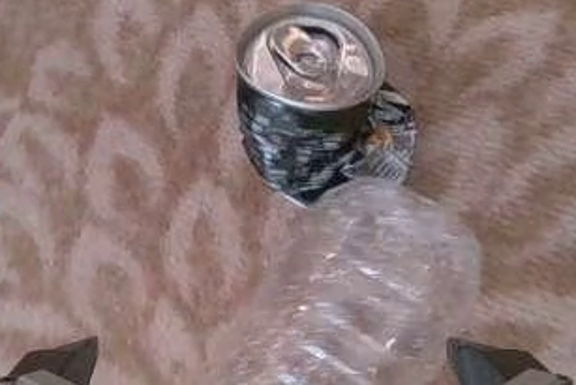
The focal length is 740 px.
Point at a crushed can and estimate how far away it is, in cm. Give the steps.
Pixel: (308, 100)
Endpoints: (238, 121), (385, 82)
Size in pixels = √((385 - 238)² + (121 - 82)²) = 152 px
True size ≈ 5.5 cm
Distance = focal length × true size / size in pixels = 740 × 5.5 / 152 = 26.8 cm
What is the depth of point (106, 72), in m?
0.355
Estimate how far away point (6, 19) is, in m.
0.394
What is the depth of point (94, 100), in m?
0.352
